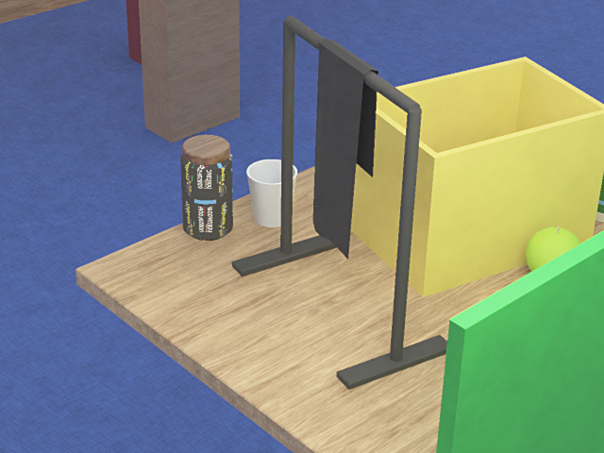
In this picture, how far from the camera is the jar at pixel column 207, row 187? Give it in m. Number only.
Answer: 1.8
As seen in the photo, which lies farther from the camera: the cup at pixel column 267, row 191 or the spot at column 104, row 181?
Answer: spot at column 104, row 181
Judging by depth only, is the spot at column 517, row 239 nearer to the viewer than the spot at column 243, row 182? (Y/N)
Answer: Y
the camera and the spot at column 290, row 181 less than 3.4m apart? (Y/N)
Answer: Y
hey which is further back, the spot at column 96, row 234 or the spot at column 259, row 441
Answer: spot at column 96, row 234
